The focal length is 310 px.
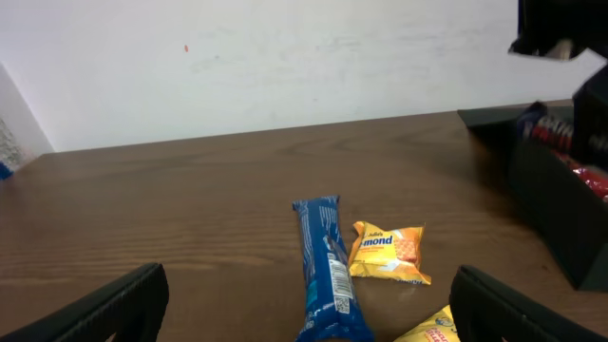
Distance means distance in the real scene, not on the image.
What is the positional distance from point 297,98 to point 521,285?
0.453 meters

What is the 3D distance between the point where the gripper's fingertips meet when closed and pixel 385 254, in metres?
0.200

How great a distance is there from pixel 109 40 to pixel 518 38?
23.91 inches

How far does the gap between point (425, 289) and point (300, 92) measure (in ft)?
1.377

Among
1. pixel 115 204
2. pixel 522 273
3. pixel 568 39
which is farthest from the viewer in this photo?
pixel 115 204

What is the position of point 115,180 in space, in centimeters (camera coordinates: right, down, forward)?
(-31.6, 1.3, 50.7)

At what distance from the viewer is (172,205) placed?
0.427 m

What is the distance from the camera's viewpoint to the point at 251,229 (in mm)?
366

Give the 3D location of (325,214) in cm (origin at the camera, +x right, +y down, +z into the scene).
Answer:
(2.0, 4.4, 32.1)

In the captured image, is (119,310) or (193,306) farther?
(193,306)

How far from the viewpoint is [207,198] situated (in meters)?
0.433

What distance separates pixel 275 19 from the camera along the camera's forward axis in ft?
1.701

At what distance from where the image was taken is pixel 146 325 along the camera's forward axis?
8.5 cm

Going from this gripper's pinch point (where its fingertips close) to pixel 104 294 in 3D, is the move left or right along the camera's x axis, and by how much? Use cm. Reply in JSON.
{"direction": "left", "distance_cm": 4.6}

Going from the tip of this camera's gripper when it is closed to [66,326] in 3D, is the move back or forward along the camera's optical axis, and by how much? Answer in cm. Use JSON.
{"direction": "back", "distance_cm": 3.6}

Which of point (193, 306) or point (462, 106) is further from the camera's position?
point (462, 106)

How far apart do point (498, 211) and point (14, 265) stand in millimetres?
562

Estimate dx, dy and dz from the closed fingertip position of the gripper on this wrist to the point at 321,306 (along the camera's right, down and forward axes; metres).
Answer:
(0.012, 0.066, 0.133)

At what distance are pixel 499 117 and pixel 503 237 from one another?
0.323 meters

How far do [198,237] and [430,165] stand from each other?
1.073ft

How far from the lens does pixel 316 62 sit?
0.556 metres

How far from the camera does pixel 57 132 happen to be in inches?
24.93

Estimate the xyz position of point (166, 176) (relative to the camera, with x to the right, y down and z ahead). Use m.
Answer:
(-0.227, 0.007, 0.500)

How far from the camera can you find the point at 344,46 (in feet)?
1.775

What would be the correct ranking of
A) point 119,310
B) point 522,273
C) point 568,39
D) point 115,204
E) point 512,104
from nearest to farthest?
point 119,310
point 568,39
point 522,273
point 115,204
point 512,104

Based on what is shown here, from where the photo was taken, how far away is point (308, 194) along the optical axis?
41.4 centimetres

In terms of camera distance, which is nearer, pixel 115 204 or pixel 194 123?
pixel 115 204
